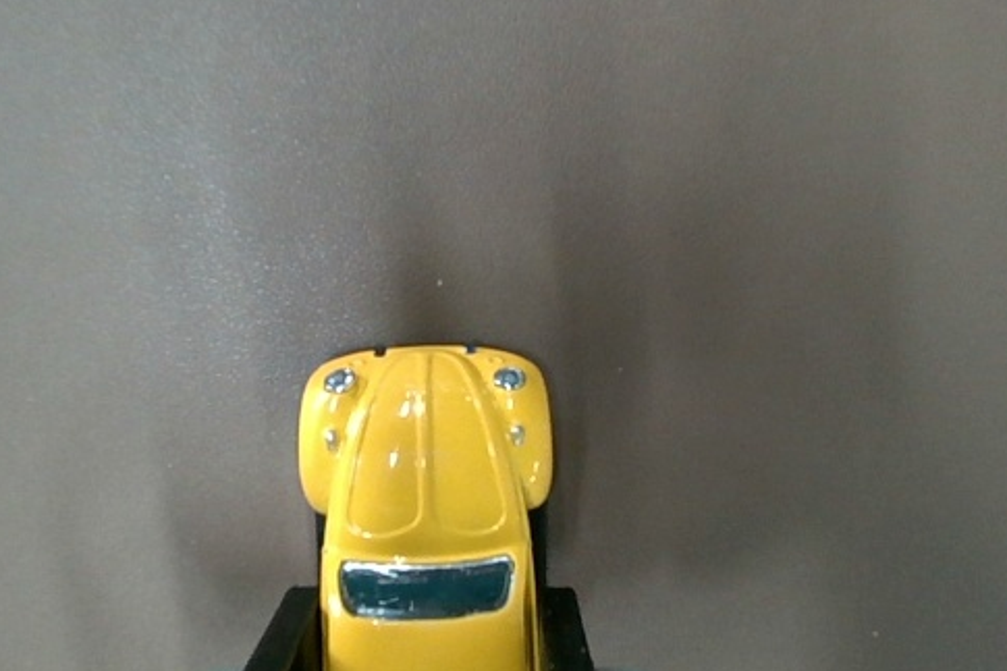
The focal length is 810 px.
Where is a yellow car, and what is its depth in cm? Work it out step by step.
Location: (424, 441)
Edges: (320, 581), (534, 581)
Apparent span = 534 − 320 = 214 px
True span ≈ 3.6 cm
Depth = focal length × true span / apparent span = 810 × 3.6 / 214 = 13.6 cm
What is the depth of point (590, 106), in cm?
15.6
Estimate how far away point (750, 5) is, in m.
0.155
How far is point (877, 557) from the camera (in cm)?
16.9
